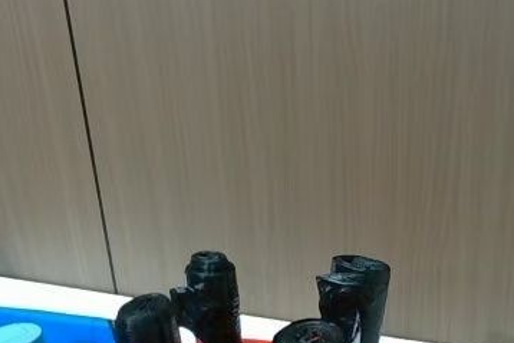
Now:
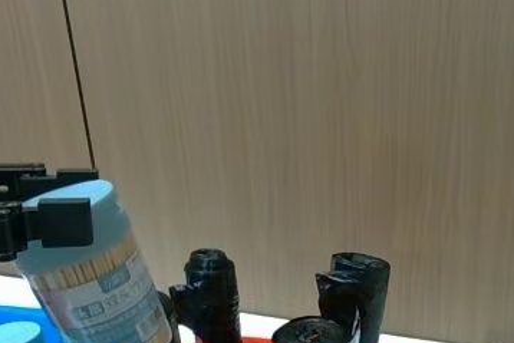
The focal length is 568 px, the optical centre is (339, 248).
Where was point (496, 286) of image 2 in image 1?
[495, 288]
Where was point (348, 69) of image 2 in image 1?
[348, 71]
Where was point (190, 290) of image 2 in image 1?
[191, 292]
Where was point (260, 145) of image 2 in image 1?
[260, 147]
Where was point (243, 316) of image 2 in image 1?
[243, 318]
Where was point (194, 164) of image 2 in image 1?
[194, 165]
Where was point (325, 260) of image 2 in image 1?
[325, 262]
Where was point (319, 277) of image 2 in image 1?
[320, 280]
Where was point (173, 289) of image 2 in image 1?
[173, 291]
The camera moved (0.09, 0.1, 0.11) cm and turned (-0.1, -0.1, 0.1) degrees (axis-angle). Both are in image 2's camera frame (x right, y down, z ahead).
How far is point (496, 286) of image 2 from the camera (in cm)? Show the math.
Match in image 1: (495, 288)
Lens distortion: small
Corrected for the turn = (495, 288) rotated by (0.1, 0.1, -0.1) degrees = (496, 287)
Shift in y = 287 - 286 = 1 px, too small to triangulate
Depth: about 59.9 cm
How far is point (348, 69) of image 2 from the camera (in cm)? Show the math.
Match in image 1: (348, 71)
Lens distortion: small
Corrected for the turn = (348, 71) rotated by (0.1, 0.1, -0.1) degrees = (349, 70)
Shift in x = 349 - 348 = 1 px, too small to triangulate
Depth: about 56.7 cm
